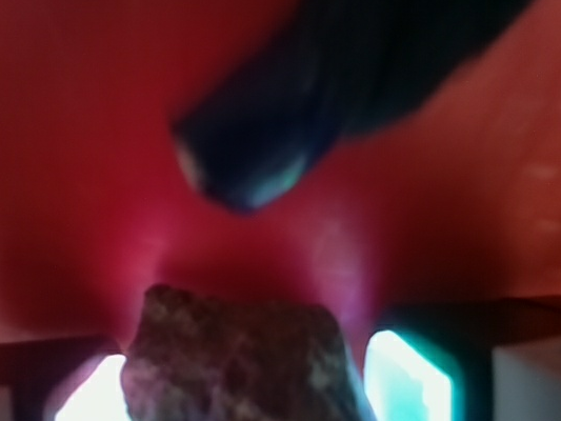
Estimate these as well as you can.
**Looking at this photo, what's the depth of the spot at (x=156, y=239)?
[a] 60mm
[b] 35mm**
[a]

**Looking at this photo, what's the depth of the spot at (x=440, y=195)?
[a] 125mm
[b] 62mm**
[b]

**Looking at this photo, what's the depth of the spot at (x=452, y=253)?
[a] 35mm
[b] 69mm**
[b]

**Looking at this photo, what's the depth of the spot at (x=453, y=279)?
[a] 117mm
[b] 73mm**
[b]

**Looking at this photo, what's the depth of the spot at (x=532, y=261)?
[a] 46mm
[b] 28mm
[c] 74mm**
[c]

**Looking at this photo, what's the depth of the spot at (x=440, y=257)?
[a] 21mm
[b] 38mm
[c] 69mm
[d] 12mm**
[c]

